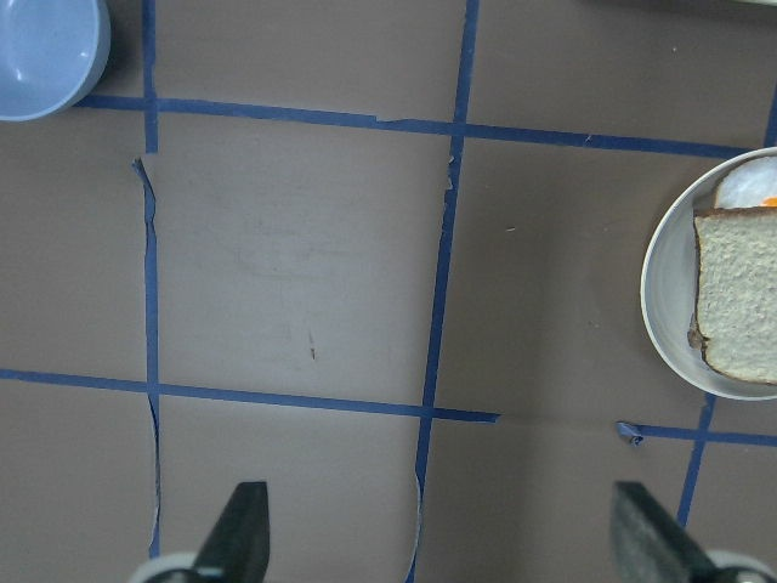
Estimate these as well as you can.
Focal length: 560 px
1. In this image, should the gripper shift left or right to narrow the gap between itself and the plate at (x=668, y=290)?
right
2. Which horizontal direction, as seen in the wrist camera image, should the bread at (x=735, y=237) be moved so it's aligned with the gripper?
left
3. robot gripper, reach the bread: which vertical image direction?
up
